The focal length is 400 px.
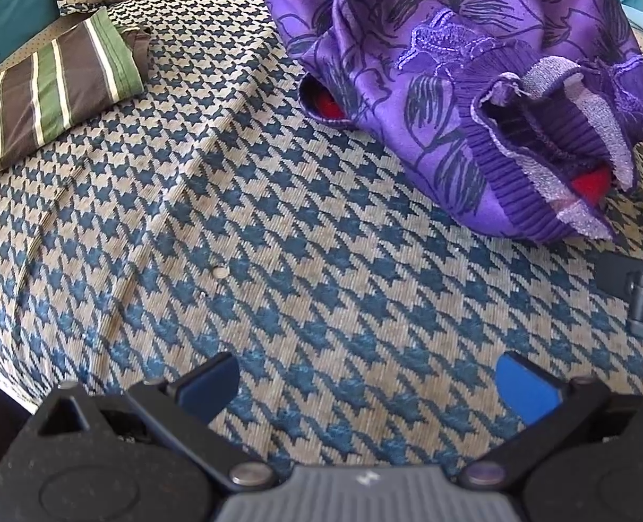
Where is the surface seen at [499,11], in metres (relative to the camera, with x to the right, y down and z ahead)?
(0.097, -0.144, 0.176)

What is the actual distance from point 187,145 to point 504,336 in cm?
23.7

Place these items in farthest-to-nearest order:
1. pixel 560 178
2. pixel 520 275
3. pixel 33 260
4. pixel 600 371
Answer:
pixel 33 260 > pixel 520 275 > pixel 600 371 > pixel 560 178

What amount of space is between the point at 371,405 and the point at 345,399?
0.038 feet

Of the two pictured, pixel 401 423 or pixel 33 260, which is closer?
pixel 401 423

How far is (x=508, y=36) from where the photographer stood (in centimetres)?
17.4

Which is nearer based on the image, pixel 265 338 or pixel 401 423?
pixel 401 423

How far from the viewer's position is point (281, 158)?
9.80 inches

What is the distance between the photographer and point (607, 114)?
0.413 feet

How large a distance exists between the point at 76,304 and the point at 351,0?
0.756ft

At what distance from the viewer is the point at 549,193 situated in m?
0.143

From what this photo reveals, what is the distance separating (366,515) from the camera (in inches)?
1.87

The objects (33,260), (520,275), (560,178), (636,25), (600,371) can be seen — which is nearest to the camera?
(560,178)

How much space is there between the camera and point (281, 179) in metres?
0.239

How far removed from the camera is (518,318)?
179 millimetres

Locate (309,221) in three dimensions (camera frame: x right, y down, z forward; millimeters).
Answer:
(-7, -22, 221)

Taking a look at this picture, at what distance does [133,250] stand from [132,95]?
16.9 cm

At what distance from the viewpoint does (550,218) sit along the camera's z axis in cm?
15.0

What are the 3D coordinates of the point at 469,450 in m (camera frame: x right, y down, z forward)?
(0.063, 0.084, 0.150)

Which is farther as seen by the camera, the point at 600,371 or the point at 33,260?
the point at 33,260

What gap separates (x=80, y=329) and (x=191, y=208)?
0.319 feet

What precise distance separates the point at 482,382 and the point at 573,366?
5.1cm

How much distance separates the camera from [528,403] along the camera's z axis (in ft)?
0.353
